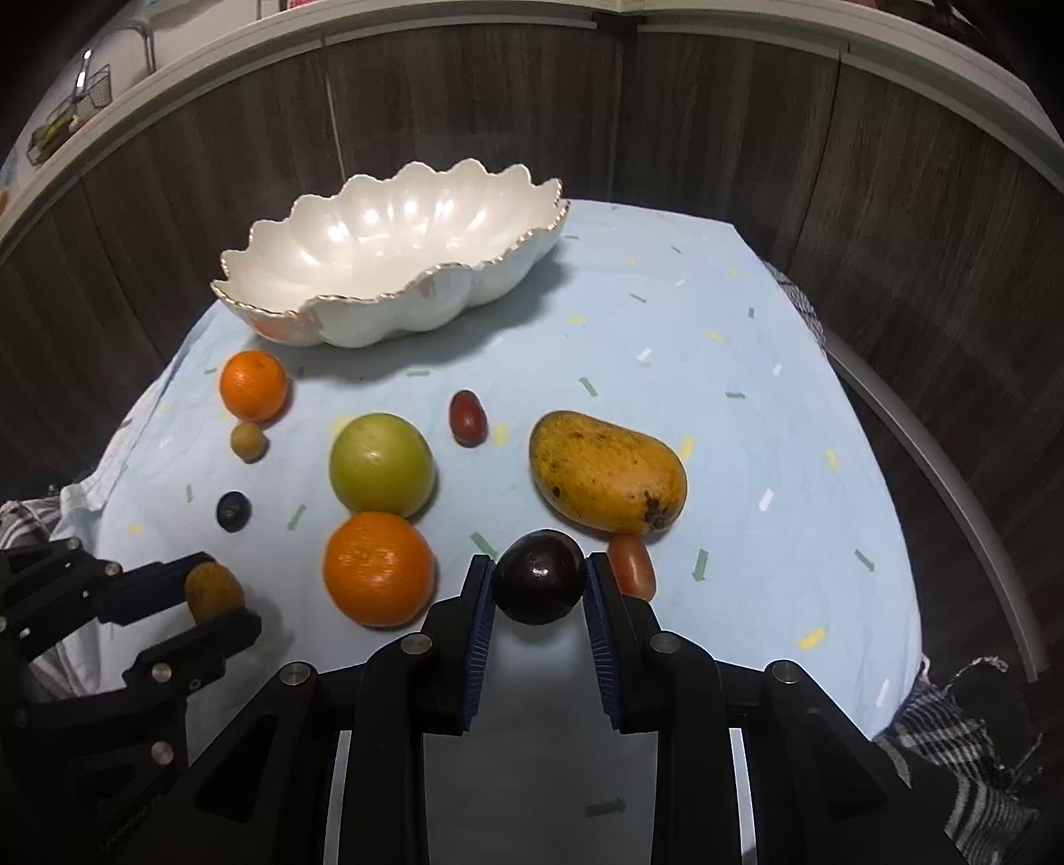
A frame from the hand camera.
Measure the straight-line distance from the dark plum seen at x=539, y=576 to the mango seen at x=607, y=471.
About 6 cm.
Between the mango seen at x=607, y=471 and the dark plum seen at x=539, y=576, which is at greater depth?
The mango.
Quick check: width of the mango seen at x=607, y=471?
About 4 cm.
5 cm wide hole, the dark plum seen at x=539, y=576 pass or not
Yes.
